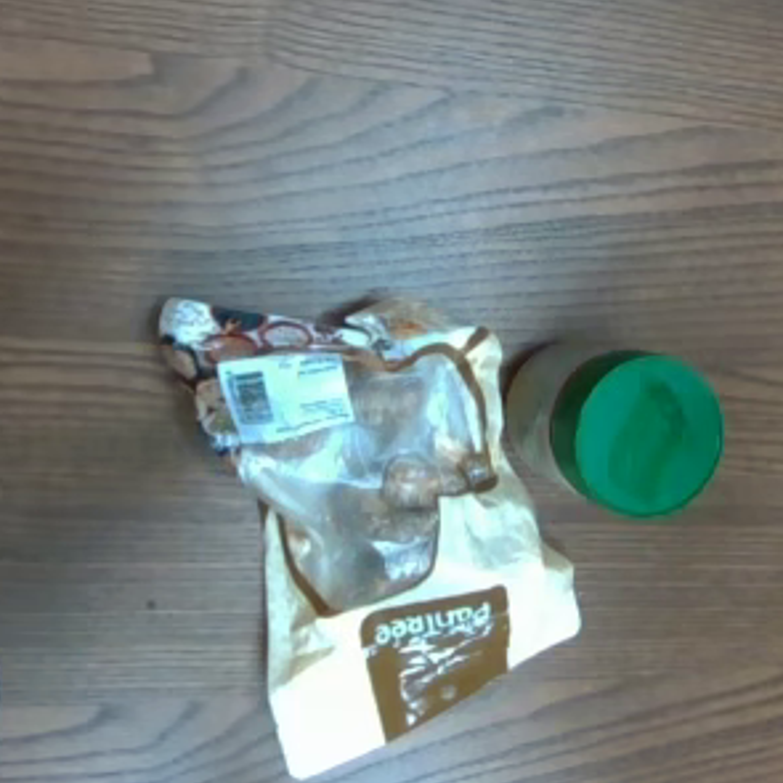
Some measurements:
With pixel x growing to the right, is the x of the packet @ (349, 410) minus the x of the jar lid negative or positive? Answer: negative
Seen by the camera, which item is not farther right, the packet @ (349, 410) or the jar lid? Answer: the packet
